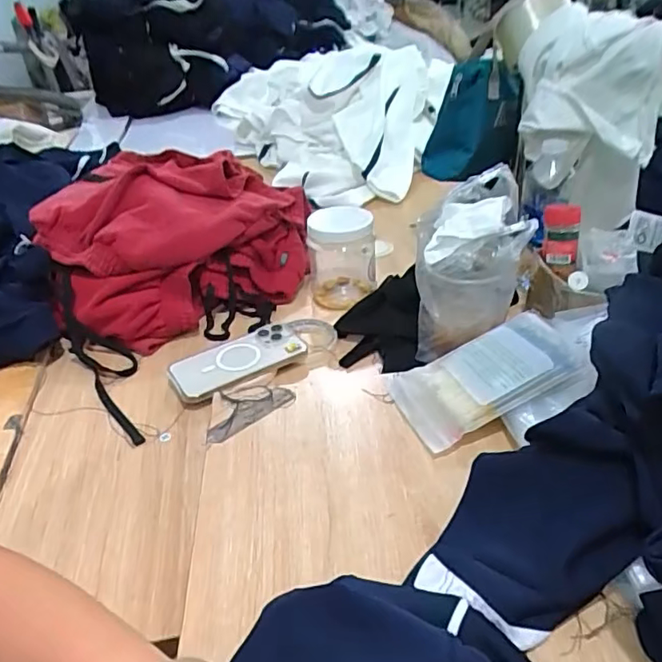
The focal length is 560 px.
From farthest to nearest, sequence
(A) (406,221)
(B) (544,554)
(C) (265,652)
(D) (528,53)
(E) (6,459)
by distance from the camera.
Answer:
(A) (406,221), (D) (528,53), (E) (6,459), (B) (544,554), (C) (265,652)

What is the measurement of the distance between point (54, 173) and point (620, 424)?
1.056m

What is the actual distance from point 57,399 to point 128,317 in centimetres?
13.4

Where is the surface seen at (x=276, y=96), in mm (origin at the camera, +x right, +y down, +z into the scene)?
(-175, -750, 1777)

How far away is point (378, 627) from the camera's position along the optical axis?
32.3 centimetres

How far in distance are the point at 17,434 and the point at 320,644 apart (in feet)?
1.496

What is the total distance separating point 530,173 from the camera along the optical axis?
753 mm

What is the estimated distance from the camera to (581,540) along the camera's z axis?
0.372 metres

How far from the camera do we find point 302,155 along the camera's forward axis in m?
1.249

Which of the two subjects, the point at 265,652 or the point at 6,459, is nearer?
the point at 265,652

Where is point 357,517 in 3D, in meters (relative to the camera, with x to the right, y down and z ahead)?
(0.022, 0.153, 0.455)

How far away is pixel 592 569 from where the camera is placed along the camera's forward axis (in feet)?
1.210

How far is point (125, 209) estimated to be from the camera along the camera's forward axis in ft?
2.471

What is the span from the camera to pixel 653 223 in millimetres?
451

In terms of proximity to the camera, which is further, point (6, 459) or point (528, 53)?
point (528, 53)

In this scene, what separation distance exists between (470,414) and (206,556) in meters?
0.257

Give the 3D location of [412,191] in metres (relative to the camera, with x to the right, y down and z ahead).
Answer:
(0.166, -0.283, 1.128)

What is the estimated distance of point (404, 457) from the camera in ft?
1.652

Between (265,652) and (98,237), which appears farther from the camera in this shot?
(98,237)

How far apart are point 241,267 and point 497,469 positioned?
1.629 ft

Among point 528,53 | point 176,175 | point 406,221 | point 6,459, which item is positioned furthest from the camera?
point 406,221

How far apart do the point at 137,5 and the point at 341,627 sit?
180.5cm

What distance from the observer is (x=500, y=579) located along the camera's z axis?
0.384 meters
